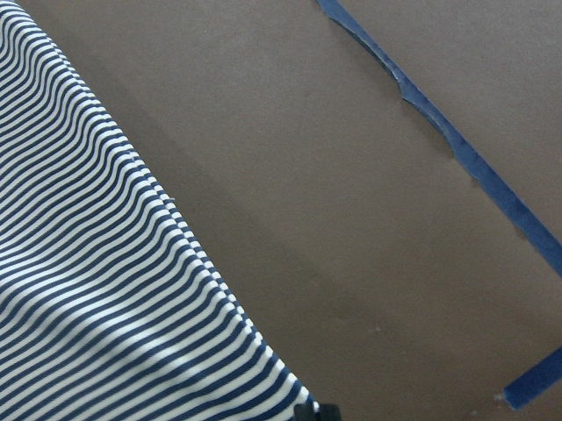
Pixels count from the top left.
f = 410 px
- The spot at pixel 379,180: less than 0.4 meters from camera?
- yes
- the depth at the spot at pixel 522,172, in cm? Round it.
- The spot at pixel 522,172 sits about 20 centimeters away.
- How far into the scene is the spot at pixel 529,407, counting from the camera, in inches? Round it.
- 7 inches or so.
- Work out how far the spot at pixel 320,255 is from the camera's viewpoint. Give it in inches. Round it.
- Maybe 8 inches.
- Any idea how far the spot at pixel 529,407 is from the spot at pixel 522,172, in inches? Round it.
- Roughly 4 inches.
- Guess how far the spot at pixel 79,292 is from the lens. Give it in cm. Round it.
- Depth: 18 centimeters.
